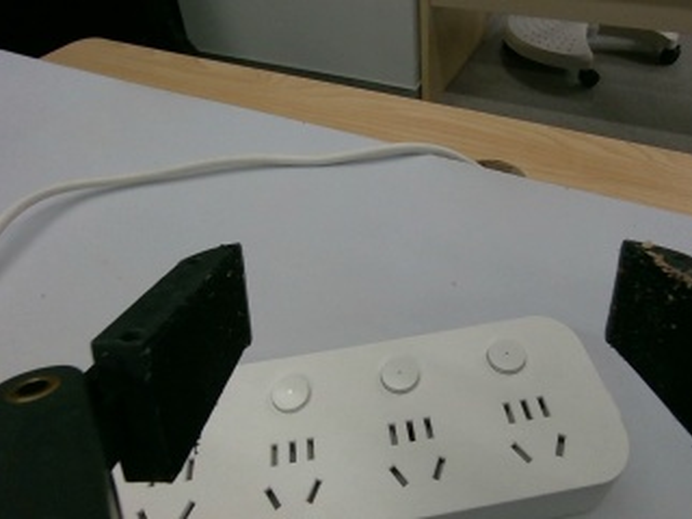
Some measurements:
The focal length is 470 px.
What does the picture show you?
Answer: It shows a white multi-socket power strip and a white cable on a light-coloured table, with my dark gripper fingers on either side of the view.
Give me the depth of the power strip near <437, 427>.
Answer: 6.5 inches
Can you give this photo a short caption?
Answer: A white power strip sits on a pale tabletop between two dark gripper fingers.
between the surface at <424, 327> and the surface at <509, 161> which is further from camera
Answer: The surface at <509, 161>
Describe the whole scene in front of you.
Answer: My two dark gripper fingers are open over a white power strip with round buttons and rows of slots, resting on a pale surface with a wood-coloured edge. A white cable runs across the surface behind it. In the background there is a grey floor, some wooden furniture and a white base on black casters.
